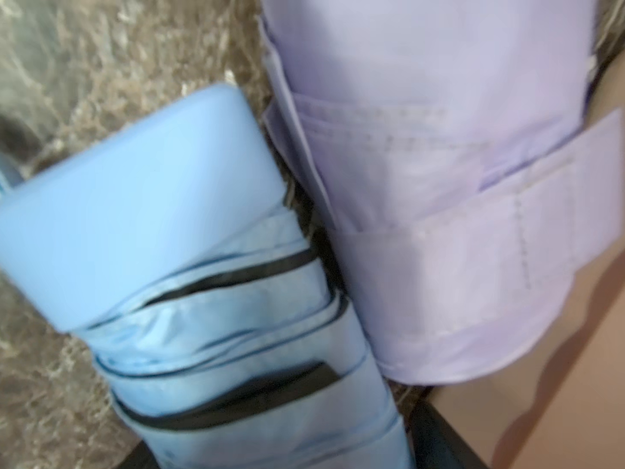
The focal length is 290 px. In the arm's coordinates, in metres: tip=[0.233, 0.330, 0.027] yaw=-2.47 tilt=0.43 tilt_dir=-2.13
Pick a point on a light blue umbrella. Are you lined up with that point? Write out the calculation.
Light blue umbrella: at (165, 268)
Going straight down, the gripper lands at: (299, 426)
Gap right in the picture ≈ -0.034 m
Gap up in the picture ≈ 0.060 m
Picture right, in the arm's axes = (cos(yaw), sin(yaw)) = (cos(-2.47), sin(-2.47)) = (-0.783, -0.622)
Picture up, in the arm's axes = (-sin(yaw), cos(yaw)) = (0.622, -0.783)
Move = gap right × picture right + gap up × picture up = -0.034 × (-0.783, -0.622) + 0.060 × (0.622, -0.783) = (0.064, -0.026) m
Target = tip + move = (0.233, 0.330) + (0.064, -0.026) = (0.297, 0.304) m
Distance to move = √(0.064² + (-0.026)²) = 0.069 m
Lined up (within 0.02 m)? 0.069 ≥ 0.02, so no
